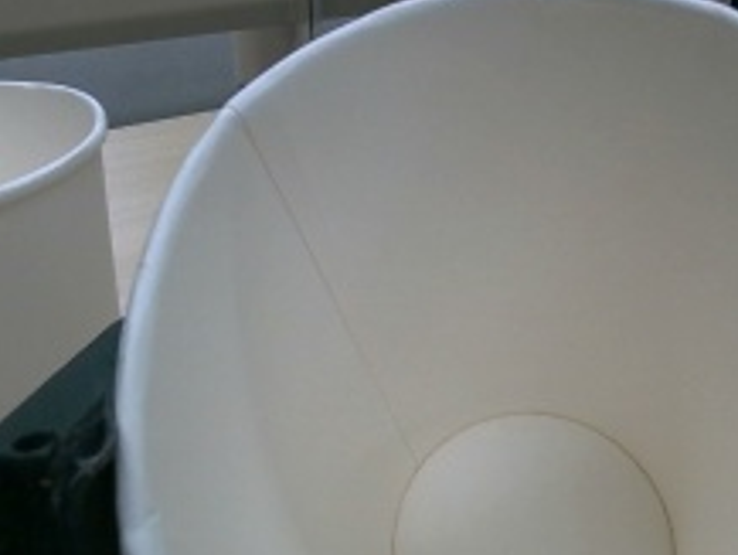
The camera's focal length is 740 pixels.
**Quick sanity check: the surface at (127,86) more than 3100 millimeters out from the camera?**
no

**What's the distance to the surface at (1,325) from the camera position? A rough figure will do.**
186 millimeters or so.

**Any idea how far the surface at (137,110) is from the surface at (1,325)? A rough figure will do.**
Around 1265 millimeters.

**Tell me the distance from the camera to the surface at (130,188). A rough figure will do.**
Looks like 379 millimeters.

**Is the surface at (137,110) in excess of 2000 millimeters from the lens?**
no

